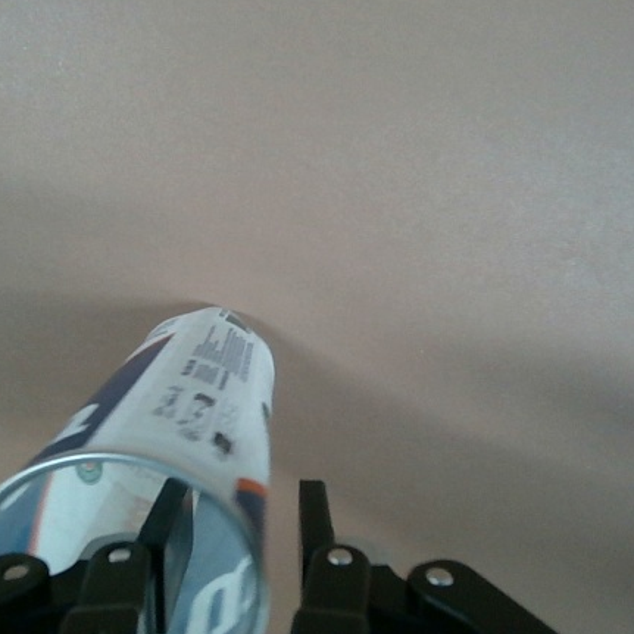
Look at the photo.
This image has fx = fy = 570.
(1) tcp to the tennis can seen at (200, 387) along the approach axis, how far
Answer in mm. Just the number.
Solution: 22
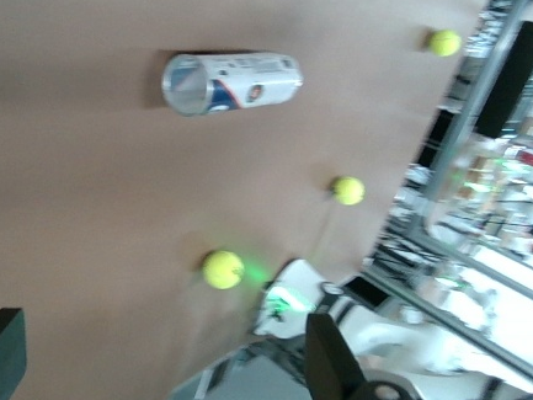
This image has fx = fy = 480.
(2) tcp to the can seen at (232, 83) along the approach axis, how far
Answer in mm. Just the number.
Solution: 428
